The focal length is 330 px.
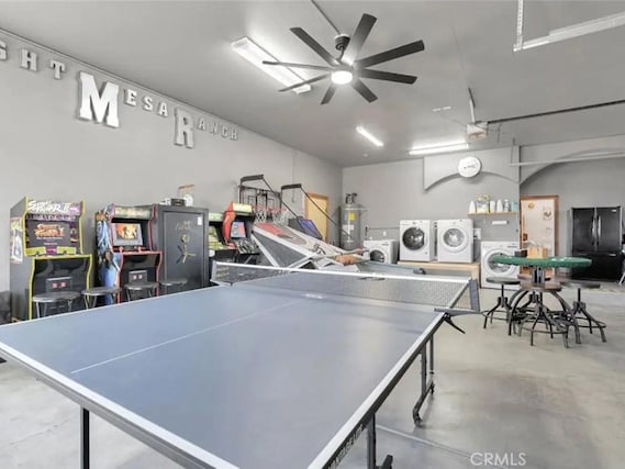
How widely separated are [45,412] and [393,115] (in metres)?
6.33

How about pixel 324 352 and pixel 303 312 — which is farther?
pixel 303 312

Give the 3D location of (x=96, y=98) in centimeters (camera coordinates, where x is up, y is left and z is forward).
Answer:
(182, 290, 431)

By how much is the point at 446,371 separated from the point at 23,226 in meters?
4.60

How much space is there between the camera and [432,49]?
405cm

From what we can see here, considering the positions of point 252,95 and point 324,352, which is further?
point 252,95

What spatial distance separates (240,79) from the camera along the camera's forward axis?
4.72 m

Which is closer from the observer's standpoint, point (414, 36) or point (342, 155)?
point (414, 36)

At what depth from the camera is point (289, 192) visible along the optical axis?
27.6ft

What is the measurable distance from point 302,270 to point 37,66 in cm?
398

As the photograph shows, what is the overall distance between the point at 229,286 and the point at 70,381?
1.75 meters

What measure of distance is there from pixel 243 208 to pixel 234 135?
167 cm

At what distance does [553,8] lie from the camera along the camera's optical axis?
3352 millimetres

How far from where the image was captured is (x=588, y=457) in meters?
2.06

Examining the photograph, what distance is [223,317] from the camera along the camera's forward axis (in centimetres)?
174

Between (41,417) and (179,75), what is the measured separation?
4.23 m

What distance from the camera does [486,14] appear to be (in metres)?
3.44

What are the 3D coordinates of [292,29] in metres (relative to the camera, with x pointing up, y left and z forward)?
(1.80, 0.18, 2.89)

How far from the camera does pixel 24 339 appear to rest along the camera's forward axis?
1.36m

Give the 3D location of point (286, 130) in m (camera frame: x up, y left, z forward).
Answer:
(2.22, 0.57, 7.01)

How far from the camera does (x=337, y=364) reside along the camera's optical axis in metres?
1.15

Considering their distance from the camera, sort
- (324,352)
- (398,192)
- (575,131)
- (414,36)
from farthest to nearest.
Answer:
(398,192) → (575,131) → (414,36) → (324,352)

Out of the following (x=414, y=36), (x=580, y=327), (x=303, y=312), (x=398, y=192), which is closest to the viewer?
(x=303, y=312)
